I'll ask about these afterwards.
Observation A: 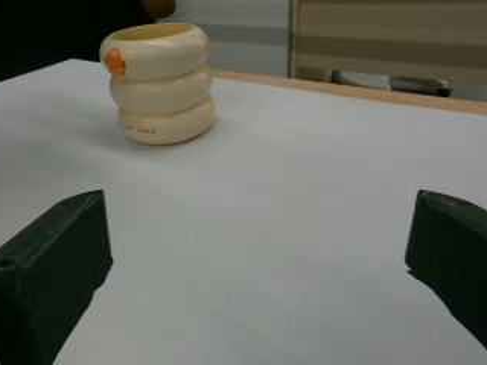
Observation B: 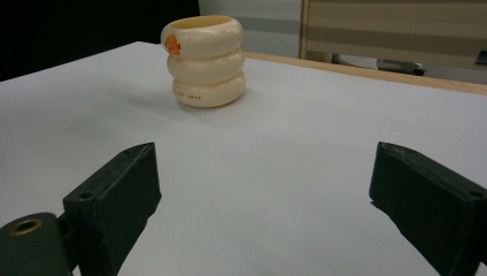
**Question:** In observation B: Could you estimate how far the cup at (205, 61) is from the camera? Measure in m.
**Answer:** 0.293 m

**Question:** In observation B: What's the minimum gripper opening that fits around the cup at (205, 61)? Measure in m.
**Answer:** 0.096 m

